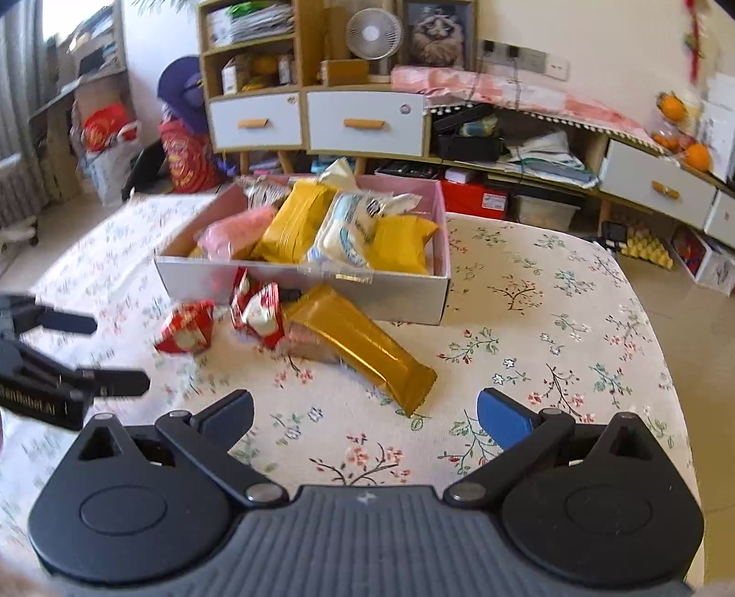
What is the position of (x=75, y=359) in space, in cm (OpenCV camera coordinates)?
(-27.1, 5.4, 23.2)

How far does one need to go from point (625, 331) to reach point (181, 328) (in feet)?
1.222

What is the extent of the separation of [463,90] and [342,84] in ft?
1.168

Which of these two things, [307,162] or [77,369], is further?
[307,162]

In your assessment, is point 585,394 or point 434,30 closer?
point 585,394

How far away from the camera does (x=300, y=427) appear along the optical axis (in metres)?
0.195

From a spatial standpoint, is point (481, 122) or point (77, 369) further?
point (481, 122)

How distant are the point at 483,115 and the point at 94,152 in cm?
164.3

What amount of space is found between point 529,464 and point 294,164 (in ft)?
4.084

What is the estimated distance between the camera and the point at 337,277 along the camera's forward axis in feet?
0.797

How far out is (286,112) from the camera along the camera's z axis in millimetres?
970

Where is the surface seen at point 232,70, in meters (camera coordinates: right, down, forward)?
(-0.456, -0.782, 0.923)

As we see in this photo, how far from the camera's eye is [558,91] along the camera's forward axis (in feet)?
2.552

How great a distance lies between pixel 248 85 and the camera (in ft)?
3.224

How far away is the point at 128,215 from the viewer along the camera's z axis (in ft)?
1.500

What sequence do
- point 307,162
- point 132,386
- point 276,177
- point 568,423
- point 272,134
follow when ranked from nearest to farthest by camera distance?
point 568,423 → point 132,386 → point 276,177 → point 272,134 → point 307,162

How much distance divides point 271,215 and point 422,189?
0.580ft

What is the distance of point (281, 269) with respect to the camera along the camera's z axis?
245 mm

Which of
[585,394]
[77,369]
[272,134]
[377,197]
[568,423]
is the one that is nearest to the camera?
[568,423]

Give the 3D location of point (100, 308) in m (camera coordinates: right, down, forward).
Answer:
(-0.283, 0.008, 0.286)

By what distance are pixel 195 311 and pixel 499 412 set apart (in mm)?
208

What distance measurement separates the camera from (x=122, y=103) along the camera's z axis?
51.27 inches

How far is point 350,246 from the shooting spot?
240 mm
